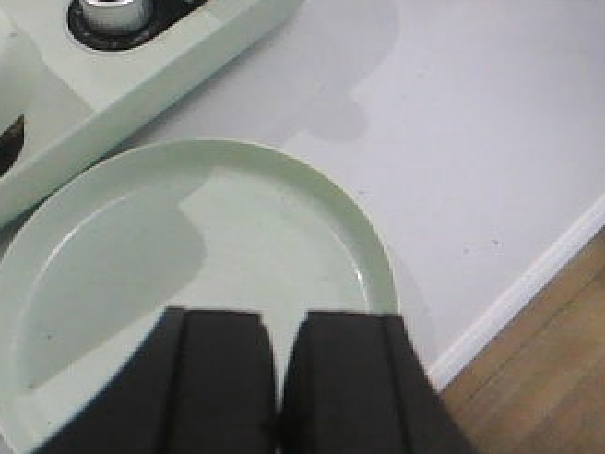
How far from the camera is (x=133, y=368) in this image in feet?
0.313

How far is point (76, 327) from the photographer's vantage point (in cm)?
41.2

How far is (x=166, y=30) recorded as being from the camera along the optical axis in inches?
16.84

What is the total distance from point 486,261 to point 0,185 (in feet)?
0.738

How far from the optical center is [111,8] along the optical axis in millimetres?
411

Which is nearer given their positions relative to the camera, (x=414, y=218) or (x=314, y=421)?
(x=314, y=421)

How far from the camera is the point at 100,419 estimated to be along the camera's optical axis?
3.35 inches

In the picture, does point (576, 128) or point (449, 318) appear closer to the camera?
point (449, 318)

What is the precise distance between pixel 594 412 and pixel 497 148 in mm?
845

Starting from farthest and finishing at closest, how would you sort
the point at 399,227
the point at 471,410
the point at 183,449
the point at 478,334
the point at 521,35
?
the point at 471,410 → the point at 521,35 → the point at 399,227 → the point at 478,334 → the point at 183,449

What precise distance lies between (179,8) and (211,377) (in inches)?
14.20

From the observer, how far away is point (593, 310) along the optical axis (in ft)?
4.207

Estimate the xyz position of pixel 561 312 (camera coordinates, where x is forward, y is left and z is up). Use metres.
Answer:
(1.282, -0.361, -0.119)

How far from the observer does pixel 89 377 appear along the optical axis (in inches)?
15.76

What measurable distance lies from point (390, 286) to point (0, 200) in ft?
0.578

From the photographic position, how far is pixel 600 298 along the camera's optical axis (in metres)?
1.291

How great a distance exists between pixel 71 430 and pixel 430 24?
454 millimetres

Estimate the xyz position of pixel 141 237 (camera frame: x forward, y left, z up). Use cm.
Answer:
(43.3, 7.7, -0.5)

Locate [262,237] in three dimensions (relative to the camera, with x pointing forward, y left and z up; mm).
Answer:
(433, 19, -5)

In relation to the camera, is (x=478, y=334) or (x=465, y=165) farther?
(x=465, y=165)

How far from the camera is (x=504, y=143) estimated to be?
467 millimetres

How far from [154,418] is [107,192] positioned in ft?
1.189

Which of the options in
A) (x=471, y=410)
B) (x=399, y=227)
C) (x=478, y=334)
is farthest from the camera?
(x=471, y=410)
